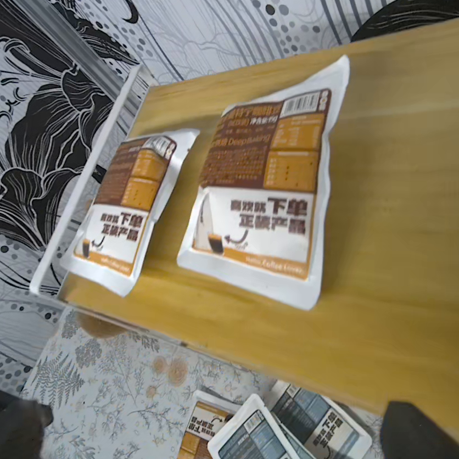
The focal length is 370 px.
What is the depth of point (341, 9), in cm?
48.7
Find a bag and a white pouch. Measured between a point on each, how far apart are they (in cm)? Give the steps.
Bag: at (258, 214), depth ~ 19.4 cm
White pouch: at (108, 248), depth ~ 24.7 cm
Gap across the image ~ 9.6 cm
Depth gap = 24.7 - 19.4 = 5.3 cm
Total distance = sqrt(gap across the image**2 + depth gap**2) = sqrt(9.6**2 + 5.3**2) = 11.0 cm
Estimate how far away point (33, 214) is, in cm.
80.9
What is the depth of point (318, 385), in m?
0.163
